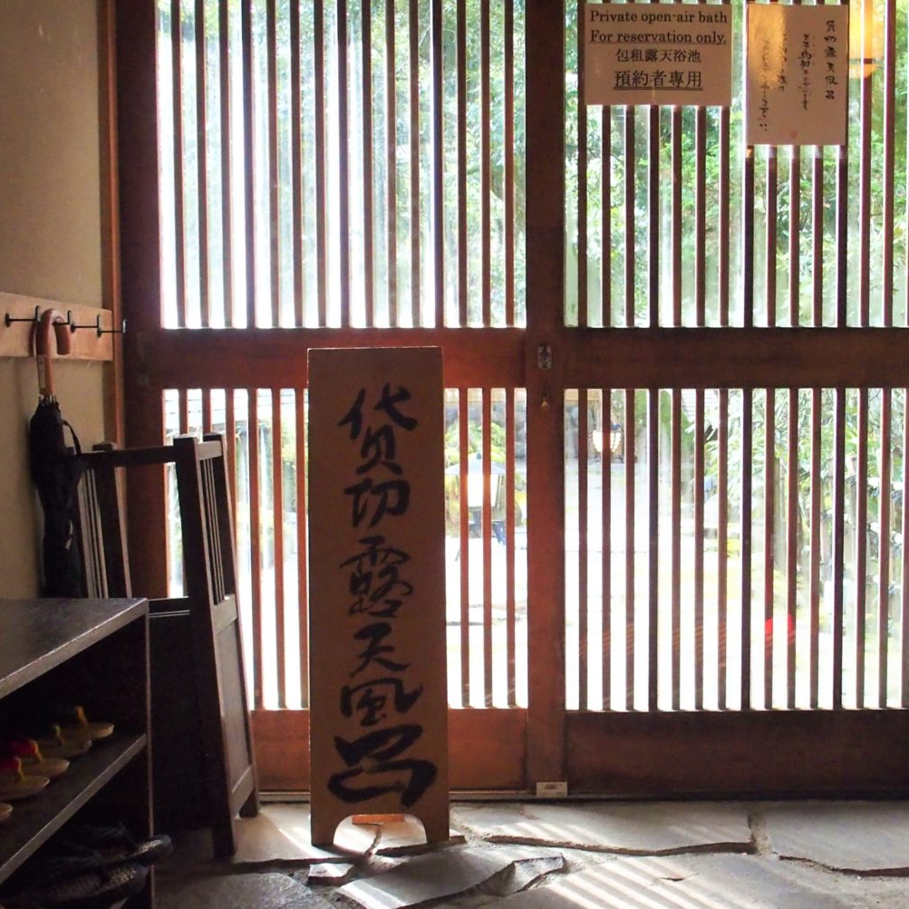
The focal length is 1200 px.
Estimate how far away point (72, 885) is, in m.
1.942
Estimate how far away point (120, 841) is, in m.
2.068
